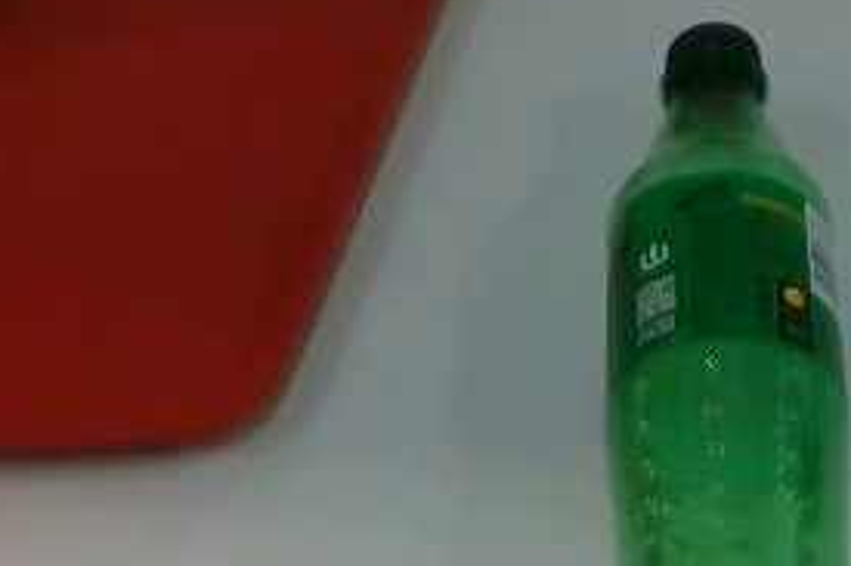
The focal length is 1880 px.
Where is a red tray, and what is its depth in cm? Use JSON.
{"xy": [51, 224], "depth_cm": 57.6}
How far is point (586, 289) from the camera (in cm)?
54.7
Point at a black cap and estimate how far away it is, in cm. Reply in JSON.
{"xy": [710, 57], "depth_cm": 54.6}
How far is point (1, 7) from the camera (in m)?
0.647
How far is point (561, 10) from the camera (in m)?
0.631
